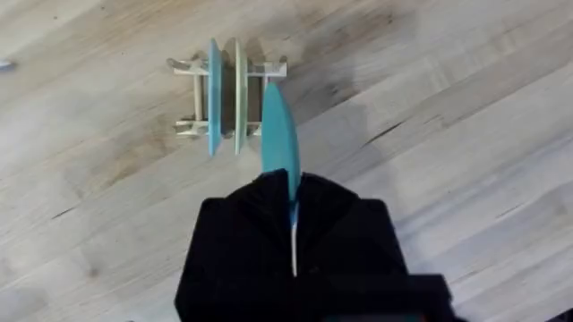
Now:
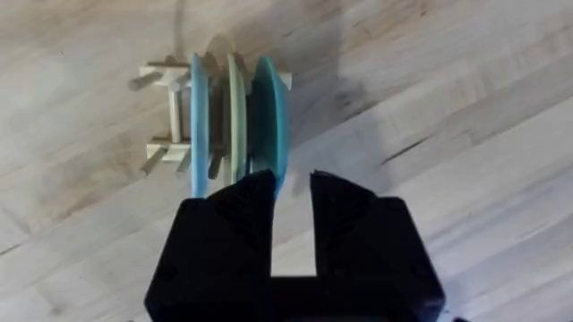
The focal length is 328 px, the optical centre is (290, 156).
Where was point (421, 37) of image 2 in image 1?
[390, 39]
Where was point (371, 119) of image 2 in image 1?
[354, 105]
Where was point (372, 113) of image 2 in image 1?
[354, 100]
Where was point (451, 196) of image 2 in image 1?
[430, 173]
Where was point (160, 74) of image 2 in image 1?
[188, 66]
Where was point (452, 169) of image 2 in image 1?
[428, 149]
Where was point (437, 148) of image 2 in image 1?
[413, 130]
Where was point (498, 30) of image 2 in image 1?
[452, 34]
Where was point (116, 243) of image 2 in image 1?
[147, 209]
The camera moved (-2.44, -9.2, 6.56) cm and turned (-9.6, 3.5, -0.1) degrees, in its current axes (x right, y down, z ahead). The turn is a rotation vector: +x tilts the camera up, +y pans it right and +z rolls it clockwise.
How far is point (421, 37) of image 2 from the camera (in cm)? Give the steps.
Match in image 1: (390, 39)
Lens distortion: small
Corrected for the turn = (390, 39) rotated by (9.6, -3.5, 0.1) degrees = (376, -25)
Parallax in y = -25 - 37 = -62 px
Pixels from centre = -25 - 156 = -181 px
Depth = (focal length × move down - pixels from centre × move ahead) / parallax = (328 × (-9.2) - (-181) × 6.56) / (-62) = (-3017.6 - (-1187.36)) / (-62) = -1830.24 / (-62) = 29.5 cm
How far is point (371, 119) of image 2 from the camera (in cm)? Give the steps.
Match in image 1: (354, 105)
Lens distortion: small
Corrected for the turn = (354, 105) rotated by (9.6, -3.5, 0.1) degrees = (336, 48)
Parallax in y = 48 - 119 = -71 px
Pixels from centre = 48 - 156 = -108 px
Depth = (focal length × move down - pixels from centre × move ahead) / parallax = (328 × (-9.2) - (-108) × 6.56) / (-71) = (-3017.6 - (-708.48)) / (-71) = -2309.12 / (-71) = 32.5 cm
